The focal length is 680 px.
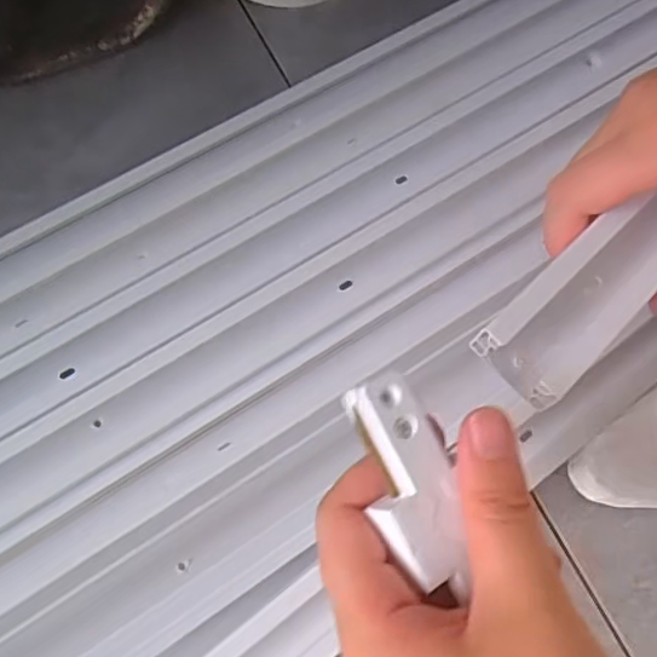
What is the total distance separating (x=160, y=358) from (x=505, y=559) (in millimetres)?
188

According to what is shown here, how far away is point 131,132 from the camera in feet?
1.31

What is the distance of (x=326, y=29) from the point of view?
1.428 ft

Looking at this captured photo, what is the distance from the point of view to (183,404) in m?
0.33

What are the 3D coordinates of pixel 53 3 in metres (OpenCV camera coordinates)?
(-0.188, -0.223, 0.449)

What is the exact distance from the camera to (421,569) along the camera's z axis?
0.20 metres

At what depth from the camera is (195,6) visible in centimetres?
44.4

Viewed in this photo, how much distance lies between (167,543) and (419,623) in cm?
18.1

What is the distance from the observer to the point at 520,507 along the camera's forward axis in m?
0.19

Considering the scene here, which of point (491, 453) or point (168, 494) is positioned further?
point (168, 494)

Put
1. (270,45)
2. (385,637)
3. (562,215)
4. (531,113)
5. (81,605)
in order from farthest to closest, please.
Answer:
(270,45) > (531,113) > (81,605) > (562,215) > (385,637)

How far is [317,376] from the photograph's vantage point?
0.35 metres

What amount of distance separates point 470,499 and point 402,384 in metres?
0.04

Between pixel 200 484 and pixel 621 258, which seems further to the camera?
pixel 200 484

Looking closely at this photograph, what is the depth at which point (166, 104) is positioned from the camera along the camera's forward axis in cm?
41.4

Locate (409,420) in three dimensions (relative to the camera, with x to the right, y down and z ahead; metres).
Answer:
(0.024, 0.027, 0.205)

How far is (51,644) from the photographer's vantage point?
314 mm

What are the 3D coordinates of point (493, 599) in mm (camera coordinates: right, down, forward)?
(41, 68, 179)

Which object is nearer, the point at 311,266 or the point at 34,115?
the point at 311,266

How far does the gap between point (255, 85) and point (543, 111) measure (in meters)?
0.18

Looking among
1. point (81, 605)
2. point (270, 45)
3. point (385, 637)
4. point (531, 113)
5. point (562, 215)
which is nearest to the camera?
point (385, 637)

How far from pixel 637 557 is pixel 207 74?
1.195 ft

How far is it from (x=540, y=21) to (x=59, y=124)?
11.51 inches
